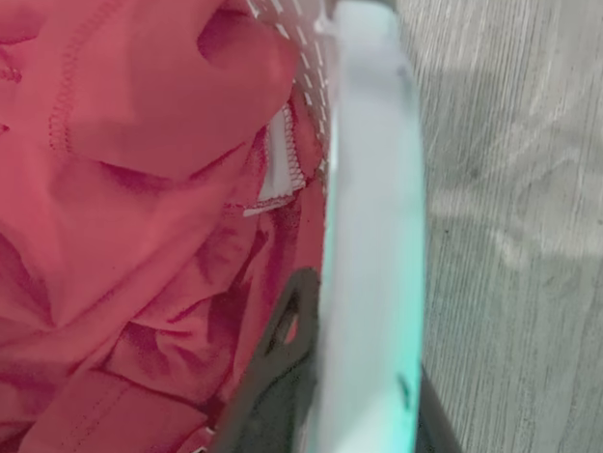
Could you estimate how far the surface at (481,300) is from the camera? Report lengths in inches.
8.1 inches
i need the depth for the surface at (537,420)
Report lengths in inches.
8.1 inches
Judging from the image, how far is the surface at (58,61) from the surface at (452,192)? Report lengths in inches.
6.1 inches
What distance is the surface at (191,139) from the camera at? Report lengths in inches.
5.5 inches
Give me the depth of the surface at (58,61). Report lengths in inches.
5.1 inches
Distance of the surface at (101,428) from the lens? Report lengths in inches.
6.6 inches
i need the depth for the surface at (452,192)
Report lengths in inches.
8.0 inches
